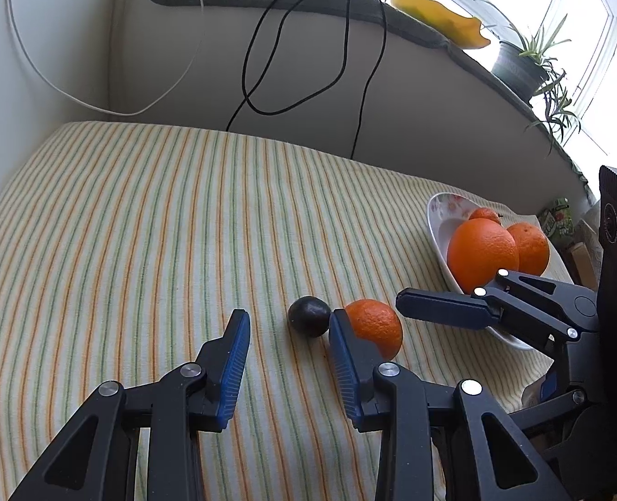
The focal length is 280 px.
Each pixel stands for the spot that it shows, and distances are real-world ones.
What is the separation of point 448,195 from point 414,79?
0.227 metres

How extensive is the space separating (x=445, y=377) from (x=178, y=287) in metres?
0.180

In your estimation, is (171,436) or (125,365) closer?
(171,436)

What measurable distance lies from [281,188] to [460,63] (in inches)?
15.25

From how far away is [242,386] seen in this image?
121 mm

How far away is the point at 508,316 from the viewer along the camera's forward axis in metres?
0.114

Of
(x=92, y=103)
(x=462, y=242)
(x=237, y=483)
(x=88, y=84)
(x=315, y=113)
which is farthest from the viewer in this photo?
(x=315, y=113)

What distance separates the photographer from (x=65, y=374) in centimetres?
8.5

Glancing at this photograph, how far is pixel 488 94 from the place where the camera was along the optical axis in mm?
377

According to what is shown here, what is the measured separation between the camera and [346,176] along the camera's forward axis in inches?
10.53

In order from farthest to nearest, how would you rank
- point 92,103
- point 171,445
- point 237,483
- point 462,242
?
point 92,103 > point 462,242 > point 237,483 > point 171,445

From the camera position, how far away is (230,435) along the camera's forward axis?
10.3 cm

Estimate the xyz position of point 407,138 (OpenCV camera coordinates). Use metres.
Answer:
(0.176, -0.195, 0.442)

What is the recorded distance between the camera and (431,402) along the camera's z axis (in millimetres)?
68

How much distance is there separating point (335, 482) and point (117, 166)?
0.252 m

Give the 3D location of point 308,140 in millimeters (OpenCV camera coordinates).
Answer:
(2, -173, 416)

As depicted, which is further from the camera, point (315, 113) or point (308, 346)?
point (315, 113)

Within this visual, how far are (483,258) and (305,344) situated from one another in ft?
0.447

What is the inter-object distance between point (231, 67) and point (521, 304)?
15.13 inches

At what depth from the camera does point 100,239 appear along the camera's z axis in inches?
5.32

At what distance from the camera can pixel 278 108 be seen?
0.358 meters

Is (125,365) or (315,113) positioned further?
(315,113)

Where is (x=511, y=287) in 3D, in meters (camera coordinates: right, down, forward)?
(0.121, 0.022, 0.133)
